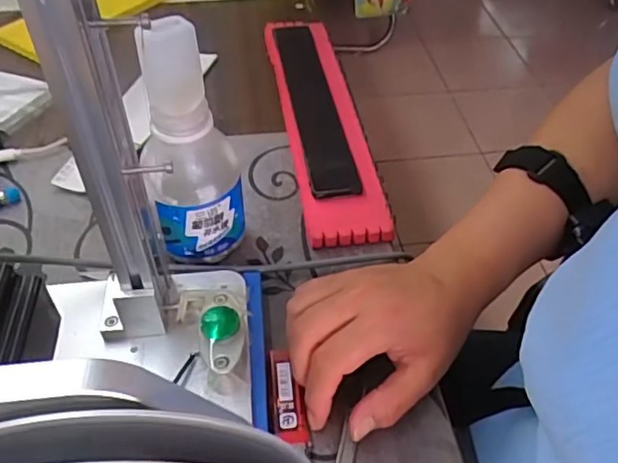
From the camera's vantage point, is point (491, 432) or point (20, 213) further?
point (20, 213)

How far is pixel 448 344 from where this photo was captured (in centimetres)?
36.5

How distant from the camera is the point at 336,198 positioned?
1.564 feet

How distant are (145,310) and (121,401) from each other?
0.22m

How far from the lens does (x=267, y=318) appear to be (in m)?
0.42

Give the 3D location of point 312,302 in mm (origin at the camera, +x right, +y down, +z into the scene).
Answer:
(2, 44, 362)

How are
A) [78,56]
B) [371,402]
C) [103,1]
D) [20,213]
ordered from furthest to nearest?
[103,1] → [20,213] → [371,402] → [78,56]

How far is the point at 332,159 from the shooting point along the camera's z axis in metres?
0.50

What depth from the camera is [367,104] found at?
150.8 centimetres

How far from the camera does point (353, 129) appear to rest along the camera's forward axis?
0.55 metres

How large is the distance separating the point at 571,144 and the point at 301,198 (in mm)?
212

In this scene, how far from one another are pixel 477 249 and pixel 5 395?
310mm

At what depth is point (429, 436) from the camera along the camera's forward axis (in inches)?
13.98

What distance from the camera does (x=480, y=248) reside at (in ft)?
1.29

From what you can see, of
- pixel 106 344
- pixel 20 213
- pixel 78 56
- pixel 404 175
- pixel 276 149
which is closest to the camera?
pixel 78 56

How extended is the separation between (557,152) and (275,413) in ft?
0.89

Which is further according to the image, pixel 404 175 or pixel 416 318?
pixel 404 175

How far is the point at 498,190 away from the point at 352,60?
135.0 cm

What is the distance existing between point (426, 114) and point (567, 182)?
1.20 meters

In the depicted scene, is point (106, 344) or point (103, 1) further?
point (103, 1)

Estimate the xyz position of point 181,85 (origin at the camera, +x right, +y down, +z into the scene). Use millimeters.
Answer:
(-78, -90, 361)

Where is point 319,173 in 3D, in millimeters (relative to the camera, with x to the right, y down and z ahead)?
(8, -48, 484)

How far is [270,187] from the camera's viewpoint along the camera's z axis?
507mm
